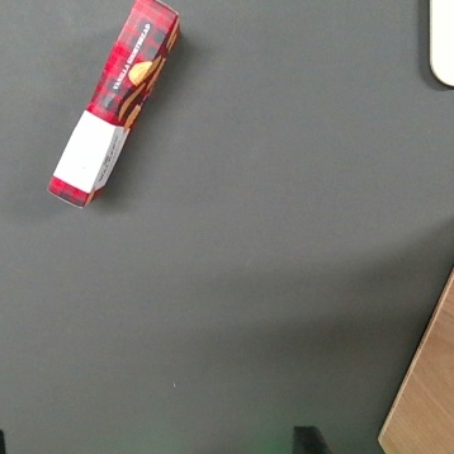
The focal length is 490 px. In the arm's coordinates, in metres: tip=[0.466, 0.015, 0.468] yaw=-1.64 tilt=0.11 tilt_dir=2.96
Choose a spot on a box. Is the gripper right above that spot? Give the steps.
Box: pixel (149, 36)
Where the gripper would land: (174, 214)
Error right in the image: about -0.019 m
Error up in the image: about 0.186 m
Image right, in the arm's axes = (cos(yaw), sin(yaw)) = (cos(-1.64), sin(-1.64)) = (-0.069, -0.998)
Image up, in the arm's axes = (-sin(yaw), cos(yaw)) = (0.998, -0.069)
Move = error right * image right + error up * image up = -0.019 * (-0.069, -0.998) + 0.186 * (0.998, -0.069) = (0.187, 0.006) m
New position = tip + move = (0.466, 0.015) + (0.187, 0.006) = (0.653, 0.021) m
Distance to move = sqrt(0.187^2 + 0.006^2) = 0.187 m
Lined up (within 0.02 m)? 0.187 >= 0.02, so no
